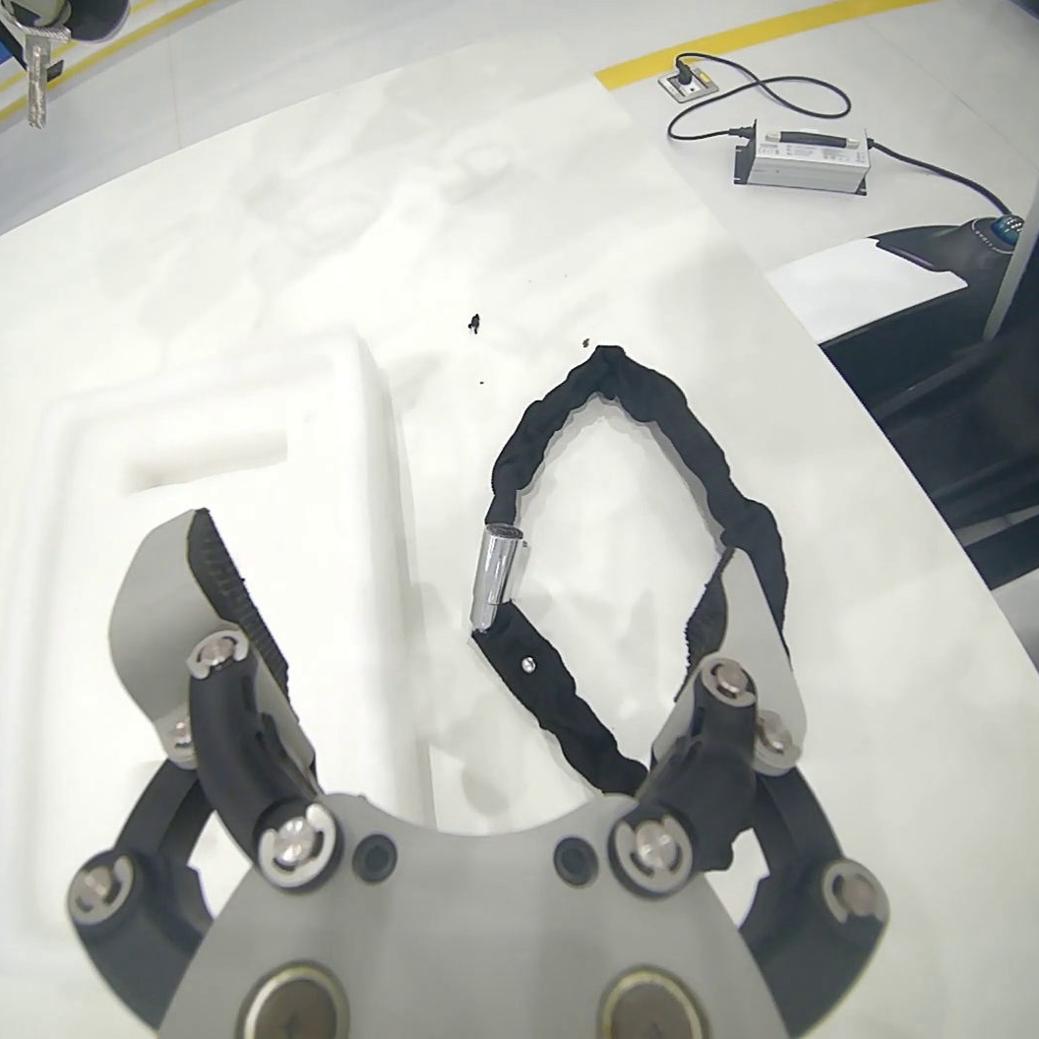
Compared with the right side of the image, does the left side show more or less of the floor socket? less
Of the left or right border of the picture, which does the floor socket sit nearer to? right
